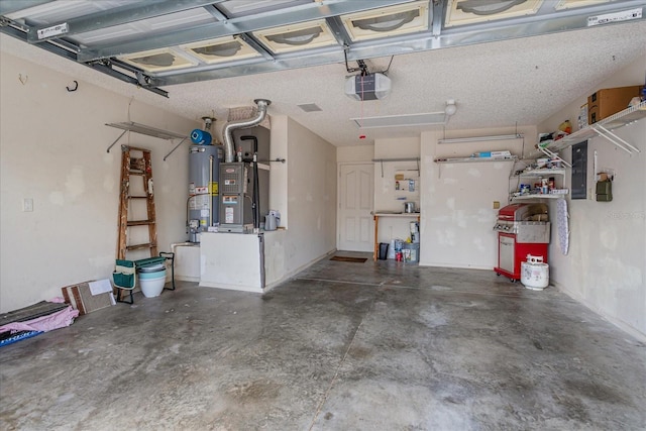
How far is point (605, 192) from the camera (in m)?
3.312
